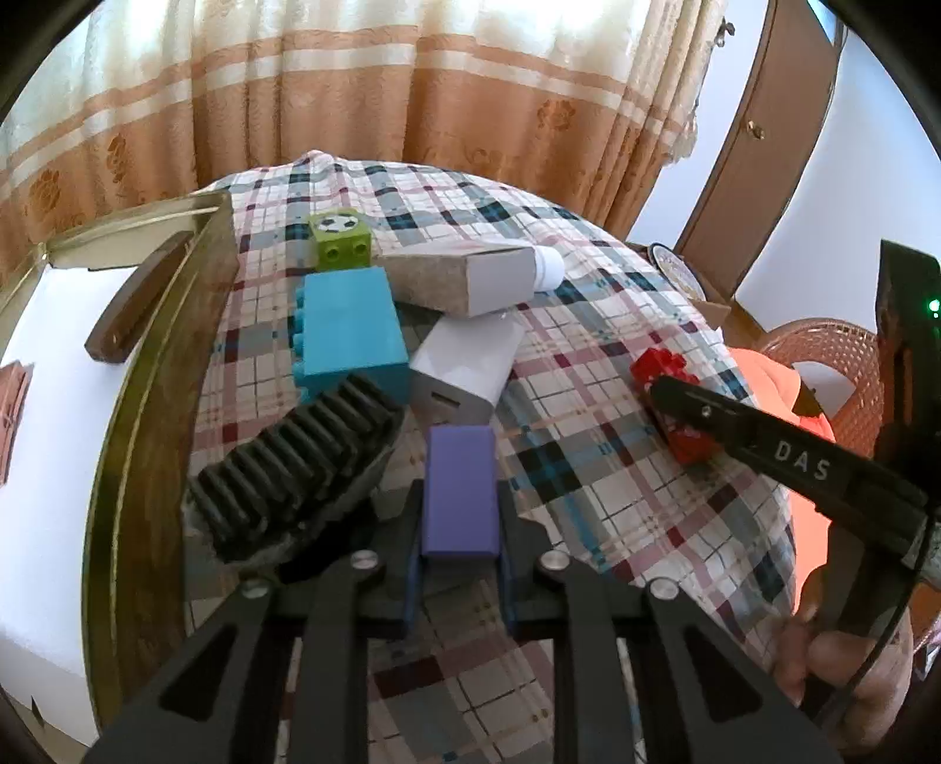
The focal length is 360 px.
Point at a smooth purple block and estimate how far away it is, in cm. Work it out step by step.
Pixel: (459, 515)
Opposite edges: (424, 492), (496, 492)
Size in pixels = 496 - 424 = 72 px
True size ~ 1.9 cm
Distance = focal length * true size / size in pixels = 360 * 1.9 / 72 = 9.5 cm
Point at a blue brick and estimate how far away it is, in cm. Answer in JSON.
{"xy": [347, 327], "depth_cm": 13.2}
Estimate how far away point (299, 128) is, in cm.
35.7
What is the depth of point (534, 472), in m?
0.143
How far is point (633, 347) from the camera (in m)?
0.200
